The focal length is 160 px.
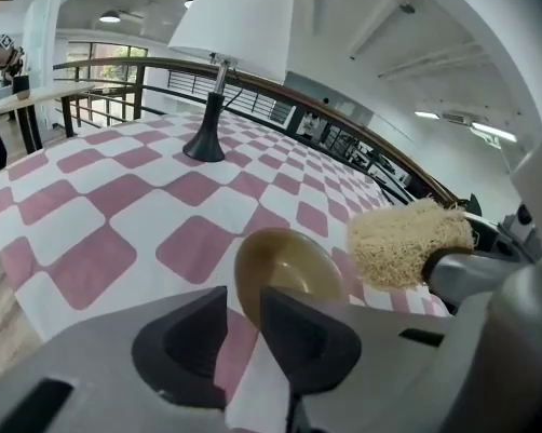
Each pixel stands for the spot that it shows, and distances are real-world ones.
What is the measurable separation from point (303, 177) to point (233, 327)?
0.42m

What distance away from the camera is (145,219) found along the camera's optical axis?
15.8 centimetres

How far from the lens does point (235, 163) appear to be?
354 mm

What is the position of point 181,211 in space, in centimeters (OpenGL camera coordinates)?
(-11.7, 0.6, -19.4)

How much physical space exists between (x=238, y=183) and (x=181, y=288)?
0.705 ft

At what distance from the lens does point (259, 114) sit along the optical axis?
19.333ft

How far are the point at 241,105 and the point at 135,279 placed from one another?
23.597 ft

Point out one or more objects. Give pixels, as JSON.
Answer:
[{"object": "bowl", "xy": [287, 267]}]

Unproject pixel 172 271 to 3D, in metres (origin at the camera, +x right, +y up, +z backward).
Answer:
(-0.094, -0.056, -0.137)

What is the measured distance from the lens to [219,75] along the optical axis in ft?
0.75

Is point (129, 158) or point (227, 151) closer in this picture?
point (129, 158)

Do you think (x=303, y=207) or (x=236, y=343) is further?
(x=303, y=207)

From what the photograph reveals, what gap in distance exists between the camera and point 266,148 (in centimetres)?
52.6

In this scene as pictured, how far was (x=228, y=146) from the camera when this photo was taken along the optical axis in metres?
0.41

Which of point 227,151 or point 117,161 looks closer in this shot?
point 117,161

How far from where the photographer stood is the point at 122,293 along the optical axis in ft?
0.32

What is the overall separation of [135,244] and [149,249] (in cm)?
1.7

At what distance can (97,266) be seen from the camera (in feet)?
0.32
